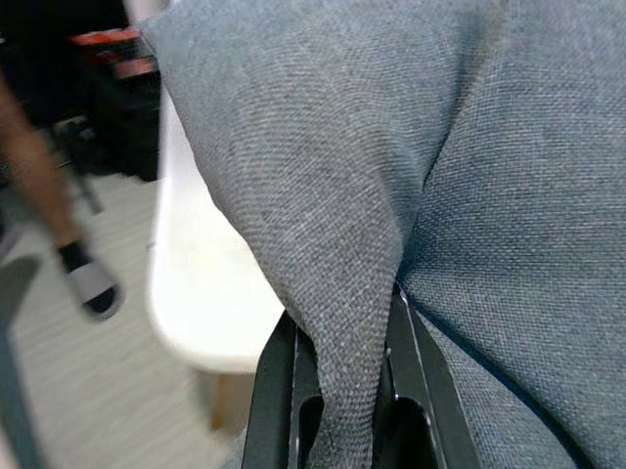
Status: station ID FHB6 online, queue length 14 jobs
Question: The spot at [424, 282] closer than 23 centimeters to the lens? Answer yes or no.
Answer: Yes.

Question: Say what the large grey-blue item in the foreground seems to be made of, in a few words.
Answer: Woven fabric

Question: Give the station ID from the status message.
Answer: FHB6

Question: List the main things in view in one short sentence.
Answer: A grey-blue cloth, a black gripper, a white tabletop, a pale floor and part of a person's leg with a sock and slipper are in view.

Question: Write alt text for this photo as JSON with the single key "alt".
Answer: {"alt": "Close-up of a black gripper holding a fold of grey-blue fabric beside a white table, with a person's leg blurred in the background."}

Question: For this image, is the point near [412, 176] less than 13 centimeters away from the camera? Answer yes or no.
Answer: Yes.

Question: How far is the spot at [514, 82] away from the point near [412, 176]?
Answer: About 3.6 centimeters.

